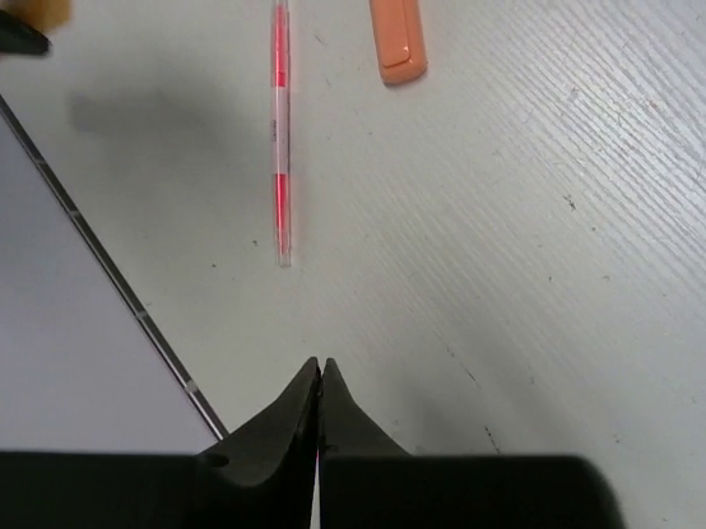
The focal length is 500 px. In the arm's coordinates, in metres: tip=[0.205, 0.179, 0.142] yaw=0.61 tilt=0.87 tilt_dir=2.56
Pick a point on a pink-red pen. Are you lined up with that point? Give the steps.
Pink-red pen: pixel (280, 37)
Going straight down, the gripper lands at: (429, 323)
Offset right in the picture ≈ -0.086 m
Offset up in the picture ≈ 0.158 m
Picture right, in the arm's axes = (cos(yaw), sin(yaw)) = (cos(0.61), sin(0.61)) = (0.820, 0.573)
Picture up, in the arm's axes = (-sin(yaw), cos(yaw)) = (-0.573, 0.820)
Move = offset right × picture right + offset up × picture up = -0.086 × (0.820, 0.573) + 0.158 × (-0.573, 0.820) = (-0.161, 0.080) m
Target = tip + move = (0.205, 0.179) + (-0.161, 0.080) = (0.044, 0.259) m
Distance to move = √((-0.161)² + 0.080²) = 0.180 m
Lined up (within 0.02 m)? 0.180 ≥ 0.02, so no
